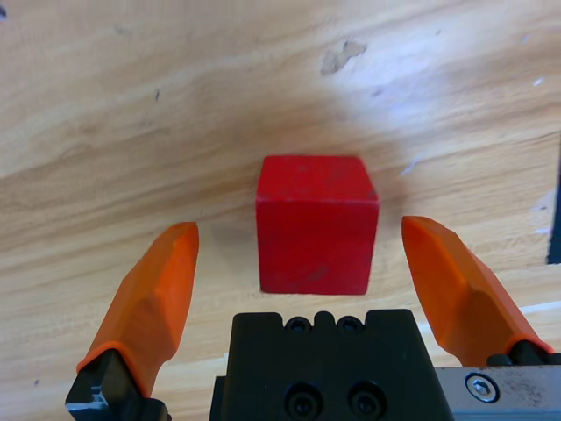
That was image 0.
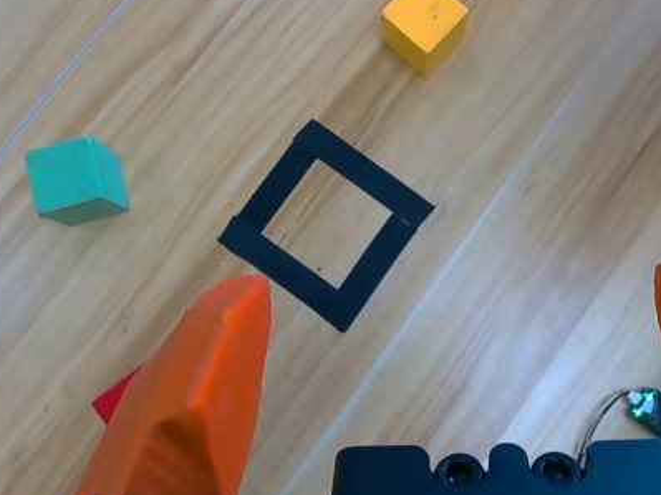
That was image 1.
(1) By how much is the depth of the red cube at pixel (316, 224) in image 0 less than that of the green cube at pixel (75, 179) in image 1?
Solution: 27.6 cm
